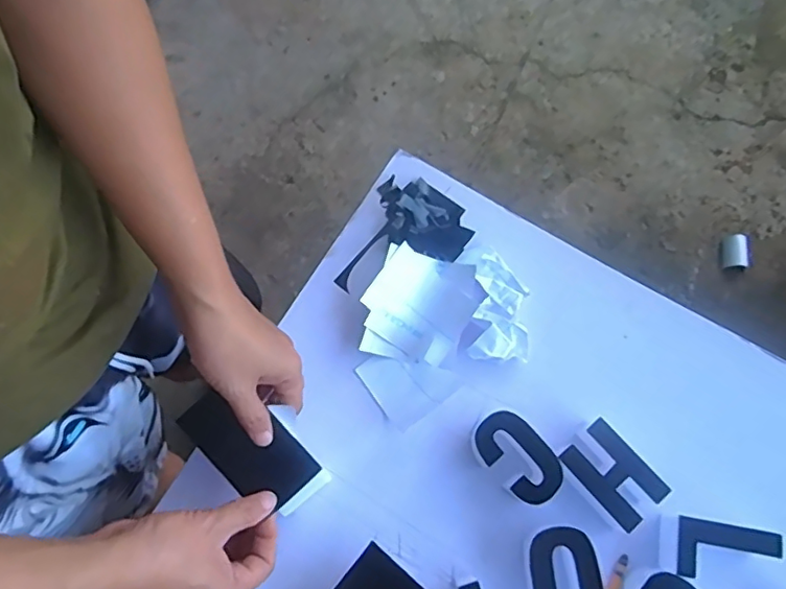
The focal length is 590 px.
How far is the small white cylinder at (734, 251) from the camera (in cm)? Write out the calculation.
Edges: (735, 233), (734, 268)
Physical size ≈ 8.1 cm
Size in pixels = √((735 − 734)² + (268 − 233)²) = 35 px
Depth = focal length × physical size / size in pixels = 590 × 8.1 / 35 = 136.5 cm
